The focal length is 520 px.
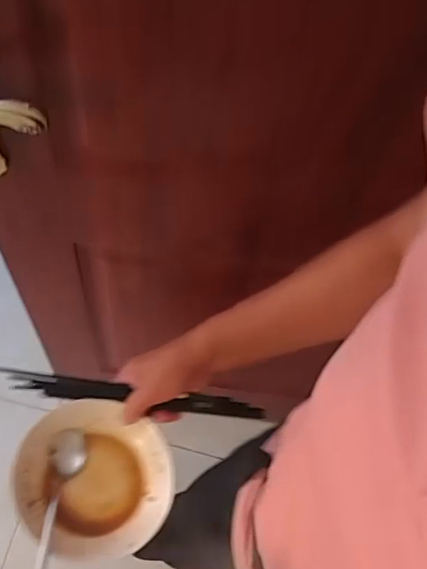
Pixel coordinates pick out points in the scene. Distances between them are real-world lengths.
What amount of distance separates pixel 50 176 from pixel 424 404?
549mm

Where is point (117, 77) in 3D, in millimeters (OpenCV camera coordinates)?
(-95, -182, 523)

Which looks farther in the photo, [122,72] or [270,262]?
[270,262]

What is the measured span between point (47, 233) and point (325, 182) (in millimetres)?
382

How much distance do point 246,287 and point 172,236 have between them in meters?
0.170

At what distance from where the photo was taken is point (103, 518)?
0.515 m

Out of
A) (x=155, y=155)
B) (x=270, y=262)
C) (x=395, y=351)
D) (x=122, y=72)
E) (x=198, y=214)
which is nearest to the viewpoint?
(x=395, y=351)

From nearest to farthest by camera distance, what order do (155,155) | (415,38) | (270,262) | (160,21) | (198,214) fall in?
1. (160,21)
2. (415,38)
3. (155,155)
4. (198,214)
5. (270,262)

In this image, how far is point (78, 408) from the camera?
0.551 metres

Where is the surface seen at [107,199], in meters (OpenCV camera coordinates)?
(-0.146, -0.104, 0.713)

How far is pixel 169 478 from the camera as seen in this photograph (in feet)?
1.720

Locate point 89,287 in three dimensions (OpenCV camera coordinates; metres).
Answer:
(-0.215, 0.010, 0.879)

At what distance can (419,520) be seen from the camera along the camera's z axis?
227mm

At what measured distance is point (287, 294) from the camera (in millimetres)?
508

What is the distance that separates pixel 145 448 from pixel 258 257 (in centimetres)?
38.2

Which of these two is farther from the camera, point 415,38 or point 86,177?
point 86,177

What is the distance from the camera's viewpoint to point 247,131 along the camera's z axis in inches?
24.84

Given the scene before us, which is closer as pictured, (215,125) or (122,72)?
(122,72)

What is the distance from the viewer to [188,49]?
0.498 meters

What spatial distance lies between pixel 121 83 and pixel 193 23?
98mm

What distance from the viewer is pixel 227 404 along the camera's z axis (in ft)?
1.866

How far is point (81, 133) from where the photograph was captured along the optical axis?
0.602m

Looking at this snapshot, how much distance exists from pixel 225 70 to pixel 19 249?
1.389ft
